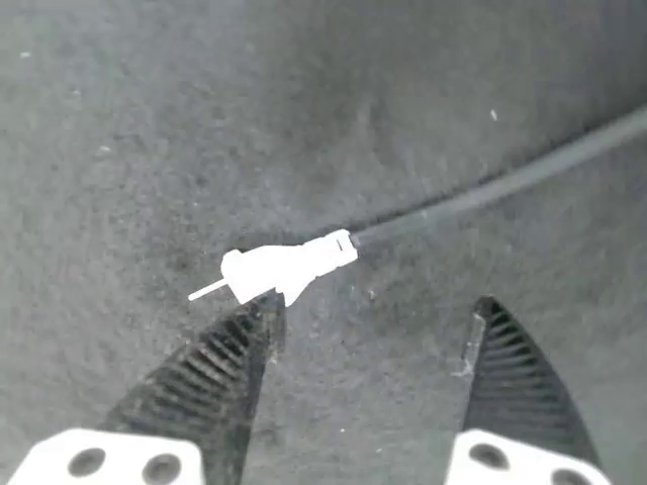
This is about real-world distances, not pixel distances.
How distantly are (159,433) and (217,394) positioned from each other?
1.3 cm

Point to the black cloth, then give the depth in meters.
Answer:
(153,101), 0.120 meters

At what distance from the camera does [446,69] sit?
11.5cm

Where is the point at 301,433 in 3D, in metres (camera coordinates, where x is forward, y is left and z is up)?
(0.196, 0.007, -0.084)

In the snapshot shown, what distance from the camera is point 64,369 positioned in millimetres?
175

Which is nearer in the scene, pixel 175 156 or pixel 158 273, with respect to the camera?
pixel 175 156

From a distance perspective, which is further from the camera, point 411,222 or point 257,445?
point 257,445

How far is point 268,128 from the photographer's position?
0.123 m

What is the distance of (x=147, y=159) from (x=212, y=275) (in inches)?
1.68

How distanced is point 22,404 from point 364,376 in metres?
0.139

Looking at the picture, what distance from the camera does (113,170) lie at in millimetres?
130

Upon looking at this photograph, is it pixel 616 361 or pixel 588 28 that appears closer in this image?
pixel 588 28

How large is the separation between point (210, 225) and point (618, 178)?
11.9 cm

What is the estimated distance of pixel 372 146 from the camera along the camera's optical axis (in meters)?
0.125

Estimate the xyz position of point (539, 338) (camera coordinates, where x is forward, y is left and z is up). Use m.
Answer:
(0.164, -0.079, -0.037)

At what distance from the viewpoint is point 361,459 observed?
205 mm

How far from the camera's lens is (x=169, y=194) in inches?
5.27

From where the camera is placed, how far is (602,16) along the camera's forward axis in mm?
108
